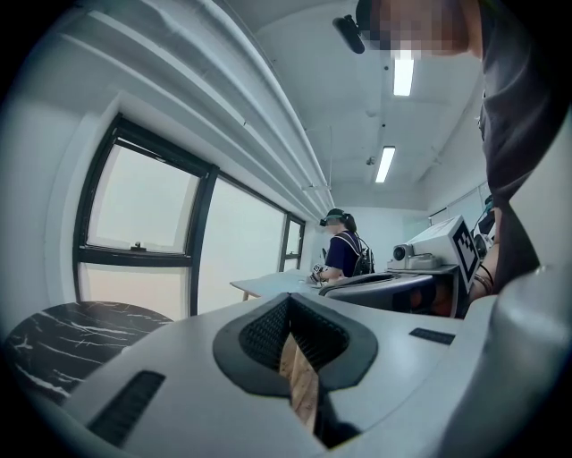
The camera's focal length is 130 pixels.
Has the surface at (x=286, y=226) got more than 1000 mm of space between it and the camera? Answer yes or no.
Yes
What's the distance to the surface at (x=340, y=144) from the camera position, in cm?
About 240.1 cm
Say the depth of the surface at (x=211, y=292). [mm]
About 1235 mm
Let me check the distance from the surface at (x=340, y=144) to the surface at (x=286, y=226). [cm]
About 201.2 cm
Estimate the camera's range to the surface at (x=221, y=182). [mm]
About 1303 mm
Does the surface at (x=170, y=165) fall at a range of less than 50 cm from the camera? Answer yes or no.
No
